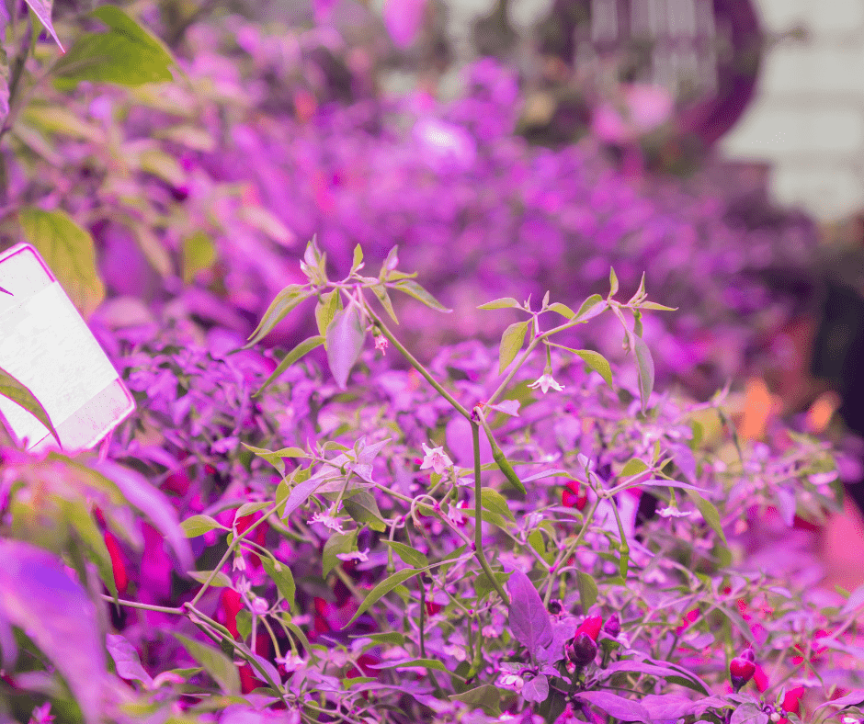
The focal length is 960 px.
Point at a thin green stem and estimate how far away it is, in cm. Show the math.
Pixel: (480, 519)
Edges: (469, 418), (505, 604)
Apparent size = √((505 - 469)² + (604 - 418)²) = 189 px
Physical size ≈ 7.5 cm
Distance = focal length × physical size / apparent size = 960 × 7.5 / 189 = 38.1 cm
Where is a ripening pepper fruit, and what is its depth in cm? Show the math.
Pixel: (117, 562)
Edges: (108, 530), (124, 593)
Apparent size = √((124 - 108)² + (593 - 530)²) = 65 px
Physical size ≈ 3.2 cm
Distance = focal length × physical size / apparent size = 960 × 3.2 / 65 = 47.3 cm
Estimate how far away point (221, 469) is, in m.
0.515
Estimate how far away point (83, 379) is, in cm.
46.9
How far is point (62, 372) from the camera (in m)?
0.463
